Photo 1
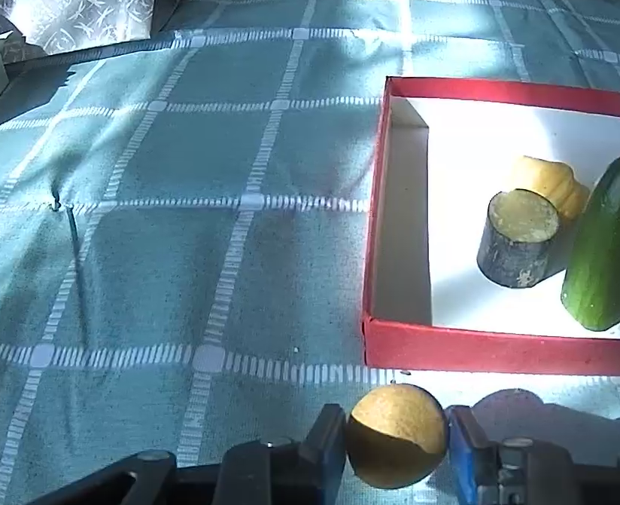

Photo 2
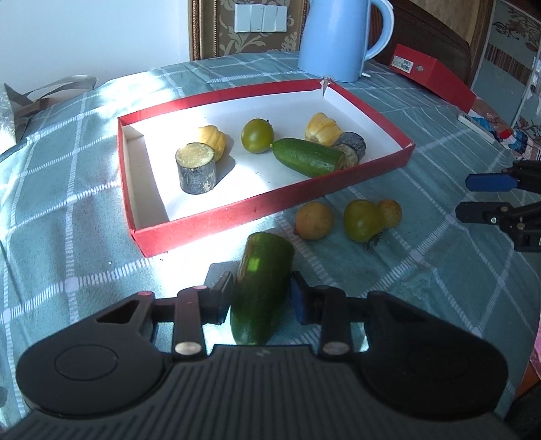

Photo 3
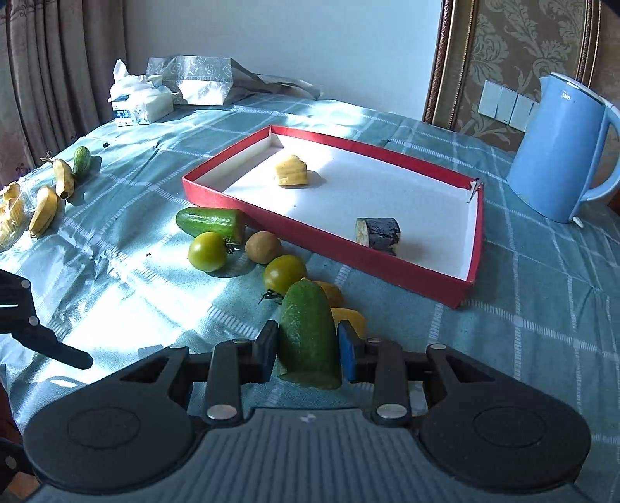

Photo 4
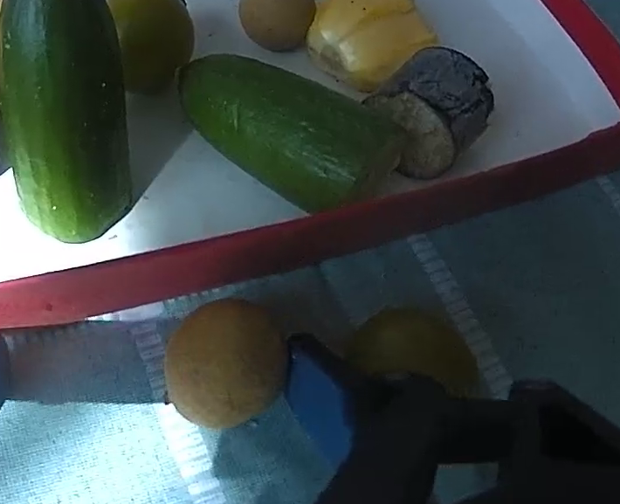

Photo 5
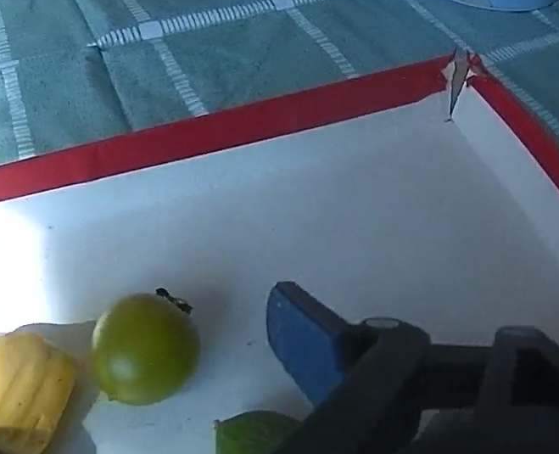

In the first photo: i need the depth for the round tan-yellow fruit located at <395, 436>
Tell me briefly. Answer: Roughly 13.7cm from the viewpoint.
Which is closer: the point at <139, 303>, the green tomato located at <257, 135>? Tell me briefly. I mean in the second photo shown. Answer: The point at <139, 303>, it seems.
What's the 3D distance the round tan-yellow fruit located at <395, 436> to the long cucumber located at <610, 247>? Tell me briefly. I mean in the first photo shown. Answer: About 13.1cm apart.
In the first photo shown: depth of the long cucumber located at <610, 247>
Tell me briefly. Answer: About 20.6cm.
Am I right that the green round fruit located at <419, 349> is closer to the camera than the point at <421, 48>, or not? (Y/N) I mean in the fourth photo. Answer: Y
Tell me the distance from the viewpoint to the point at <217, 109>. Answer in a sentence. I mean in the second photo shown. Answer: It's 30.9cm away.
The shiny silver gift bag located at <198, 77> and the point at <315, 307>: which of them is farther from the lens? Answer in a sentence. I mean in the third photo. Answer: That would be the shiny silver gift bag located at <198, 77>.
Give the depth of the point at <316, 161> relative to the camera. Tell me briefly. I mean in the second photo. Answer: Estimated at 22.2cm.
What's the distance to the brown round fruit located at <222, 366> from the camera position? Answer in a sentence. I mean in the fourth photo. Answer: The depth is 14.4cm.
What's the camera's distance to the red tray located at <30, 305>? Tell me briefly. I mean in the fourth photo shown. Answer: 14.3cm, roughly.
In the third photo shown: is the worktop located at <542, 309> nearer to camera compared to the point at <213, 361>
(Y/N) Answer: N
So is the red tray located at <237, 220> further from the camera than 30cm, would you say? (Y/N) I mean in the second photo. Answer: N
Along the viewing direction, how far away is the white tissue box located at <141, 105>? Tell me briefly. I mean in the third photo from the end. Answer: Roughly 49.7cm from the viewpoint.
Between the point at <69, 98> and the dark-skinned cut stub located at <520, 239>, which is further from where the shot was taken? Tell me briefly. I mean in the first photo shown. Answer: The point at <69, 98>, by depth.
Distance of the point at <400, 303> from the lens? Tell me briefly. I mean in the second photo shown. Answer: Depth: 8.1cm.
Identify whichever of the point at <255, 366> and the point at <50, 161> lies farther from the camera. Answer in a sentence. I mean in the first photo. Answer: The point at <50, 161> is deeper.
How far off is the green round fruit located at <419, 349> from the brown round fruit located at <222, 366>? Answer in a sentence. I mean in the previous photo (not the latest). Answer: My estimate is 4.6cm.
